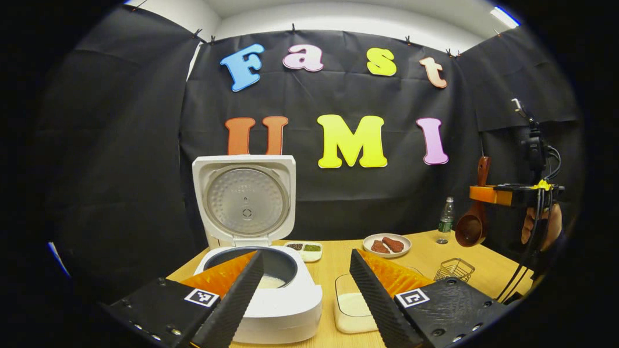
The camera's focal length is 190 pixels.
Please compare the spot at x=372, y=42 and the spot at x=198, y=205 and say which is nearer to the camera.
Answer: The spot at x=198, y=205.
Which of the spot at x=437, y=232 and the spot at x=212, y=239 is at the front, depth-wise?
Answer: The spot at x=212, y=239.
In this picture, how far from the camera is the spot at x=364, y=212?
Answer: About 81.7 cm.
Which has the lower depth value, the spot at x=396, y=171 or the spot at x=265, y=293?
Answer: The spot at x=265, y=293.
